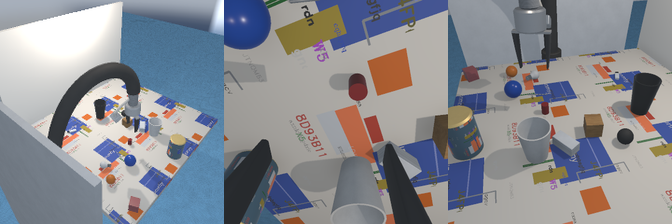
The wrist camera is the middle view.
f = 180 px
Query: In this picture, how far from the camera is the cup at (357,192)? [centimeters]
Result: 23.5
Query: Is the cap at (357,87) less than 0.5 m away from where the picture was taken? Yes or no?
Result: Yes.
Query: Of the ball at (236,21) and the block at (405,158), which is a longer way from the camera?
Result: block
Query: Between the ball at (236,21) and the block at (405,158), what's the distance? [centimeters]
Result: 26.0
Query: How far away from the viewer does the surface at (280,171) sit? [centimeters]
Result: 33.3
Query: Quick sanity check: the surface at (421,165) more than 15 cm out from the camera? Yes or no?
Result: Yes.
